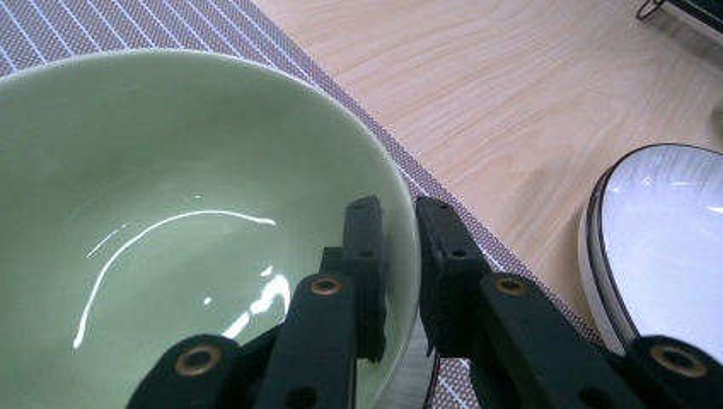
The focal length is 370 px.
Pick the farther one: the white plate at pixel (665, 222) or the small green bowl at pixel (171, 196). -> The white plate
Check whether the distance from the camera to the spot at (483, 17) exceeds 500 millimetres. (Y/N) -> N
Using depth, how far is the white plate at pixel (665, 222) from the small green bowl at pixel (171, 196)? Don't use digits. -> Two hundred fifty-seven millimetres
